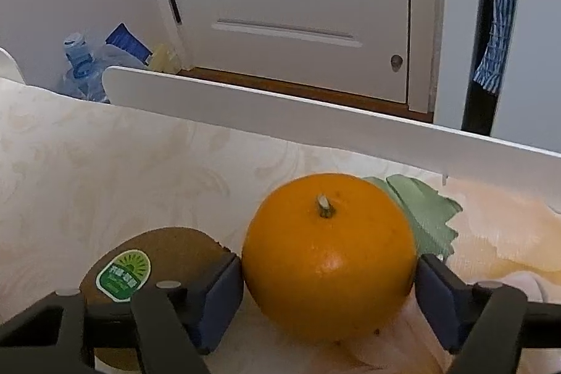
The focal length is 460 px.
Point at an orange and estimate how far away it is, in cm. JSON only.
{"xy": [328, 258], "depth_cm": 12.0}
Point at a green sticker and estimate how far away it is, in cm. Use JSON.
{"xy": [129, 269], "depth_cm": 14.7}
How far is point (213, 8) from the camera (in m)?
1.35
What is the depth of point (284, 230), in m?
0.13
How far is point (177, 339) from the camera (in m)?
0.07
